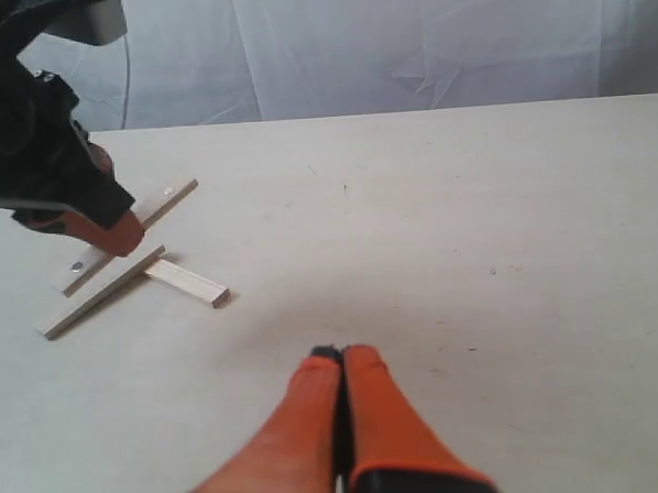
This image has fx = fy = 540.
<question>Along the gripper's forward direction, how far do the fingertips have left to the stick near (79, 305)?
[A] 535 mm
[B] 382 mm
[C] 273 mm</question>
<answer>C</answer>
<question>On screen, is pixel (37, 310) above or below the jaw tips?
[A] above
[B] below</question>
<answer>A</answer>
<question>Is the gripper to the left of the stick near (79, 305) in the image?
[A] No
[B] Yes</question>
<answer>A</answer>
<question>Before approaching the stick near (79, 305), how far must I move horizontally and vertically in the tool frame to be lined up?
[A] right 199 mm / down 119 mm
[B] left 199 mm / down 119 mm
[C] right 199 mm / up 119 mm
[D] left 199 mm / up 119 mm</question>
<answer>B</answer>
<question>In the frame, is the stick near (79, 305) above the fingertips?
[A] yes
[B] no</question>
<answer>A</answer>
